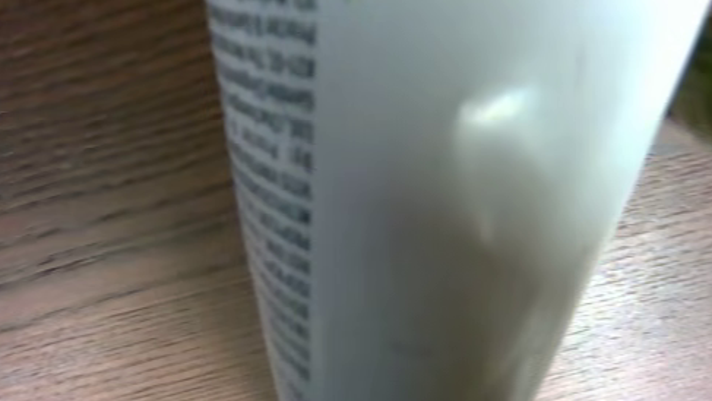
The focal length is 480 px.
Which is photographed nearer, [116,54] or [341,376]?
[341,376]

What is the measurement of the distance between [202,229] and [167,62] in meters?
0.036

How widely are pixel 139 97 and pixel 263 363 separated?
72 millimetres

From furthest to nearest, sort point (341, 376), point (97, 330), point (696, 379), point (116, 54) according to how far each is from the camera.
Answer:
point (696, 379) > point (97, 330) > point (116, 54) > point (341, 376)

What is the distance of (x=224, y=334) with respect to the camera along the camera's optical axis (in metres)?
0.120

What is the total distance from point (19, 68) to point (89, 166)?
2.1 centimetres

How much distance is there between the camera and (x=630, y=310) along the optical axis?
0.124m

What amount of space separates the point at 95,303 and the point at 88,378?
0.025 meters

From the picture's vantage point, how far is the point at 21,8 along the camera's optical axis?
8.4cm

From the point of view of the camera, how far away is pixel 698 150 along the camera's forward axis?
0.339 feet

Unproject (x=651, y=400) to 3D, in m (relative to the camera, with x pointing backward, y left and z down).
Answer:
(-0.143, -0.092, 0.062)

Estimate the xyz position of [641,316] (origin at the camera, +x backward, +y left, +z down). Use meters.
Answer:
(-0.126, -0.079, 0.032)

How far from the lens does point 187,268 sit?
4.33 inches

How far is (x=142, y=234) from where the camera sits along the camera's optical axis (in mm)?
105

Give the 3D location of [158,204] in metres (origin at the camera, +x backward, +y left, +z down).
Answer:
(-0.102, 0.041, 0.001)

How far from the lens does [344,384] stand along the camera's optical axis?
66 mm

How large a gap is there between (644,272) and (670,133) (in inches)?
1.50

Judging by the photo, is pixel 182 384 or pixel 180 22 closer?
pixel 180 22

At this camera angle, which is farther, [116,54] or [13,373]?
[13,373]

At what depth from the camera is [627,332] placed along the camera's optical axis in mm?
128

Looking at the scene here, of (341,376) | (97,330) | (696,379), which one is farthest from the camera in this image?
(696,379)

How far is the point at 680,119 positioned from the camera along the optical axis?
3.84 inches
